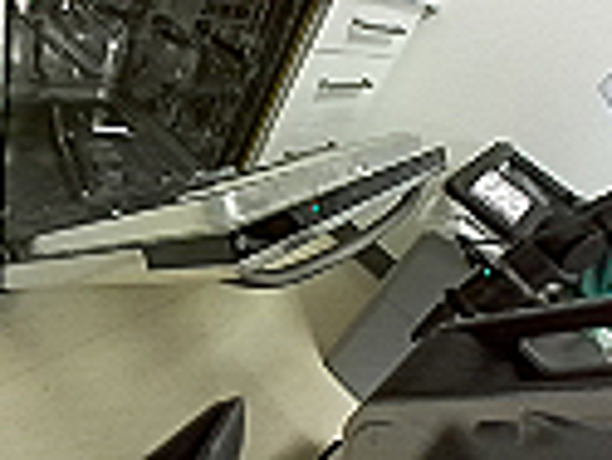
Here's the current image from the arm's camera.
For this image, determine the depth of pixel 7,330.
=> Close to 96.7 centimeters.
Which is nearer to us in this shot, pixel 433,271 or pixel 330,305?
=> That's pixel 433,271.
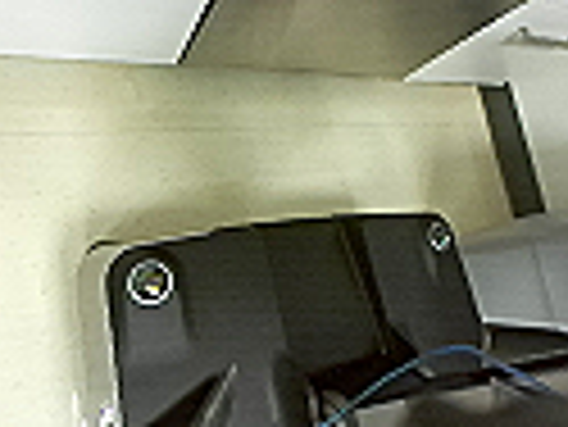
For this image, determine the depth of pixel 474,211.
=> Close to 132.7 centimeters.
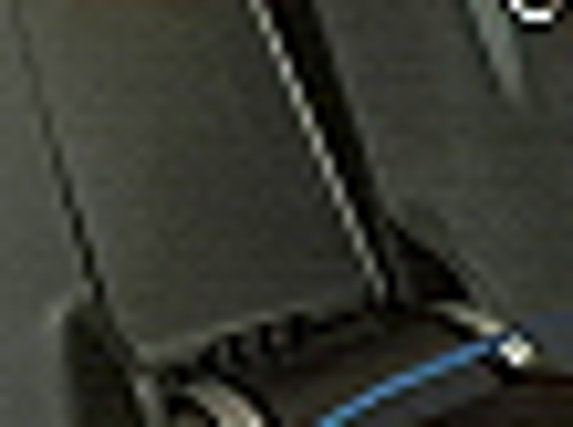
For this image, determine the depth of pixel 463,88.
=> Close to 62.8 centimeters.
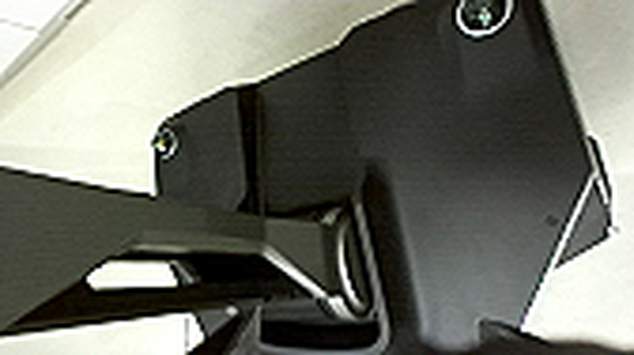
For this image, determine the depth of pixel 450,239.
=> Close to 37.1 centimeters.
